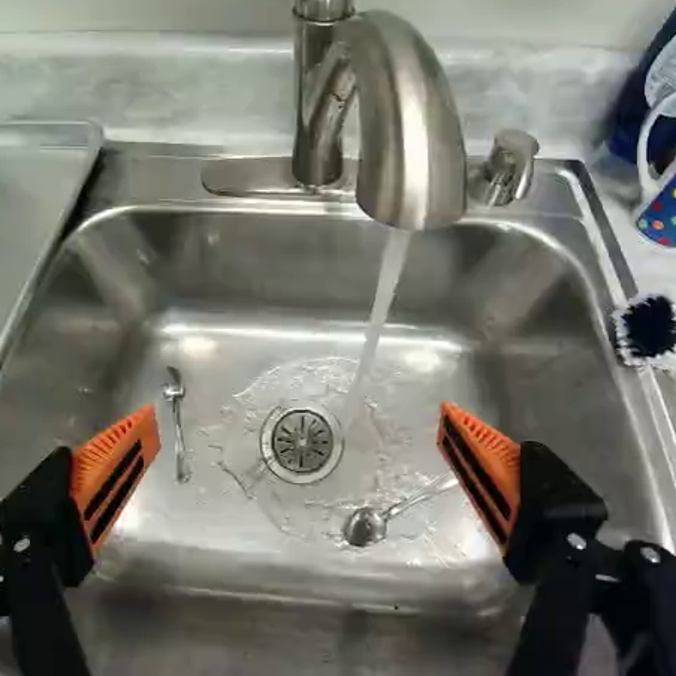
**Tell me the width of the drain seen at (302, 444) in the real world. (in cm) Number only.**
11.2

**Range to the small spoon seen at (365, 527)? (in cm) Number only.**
44.5

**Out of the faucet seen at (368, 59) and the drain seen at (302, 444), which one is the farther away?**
drain

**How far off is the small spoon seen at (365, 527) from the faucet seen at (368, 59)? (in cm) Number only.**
46.8

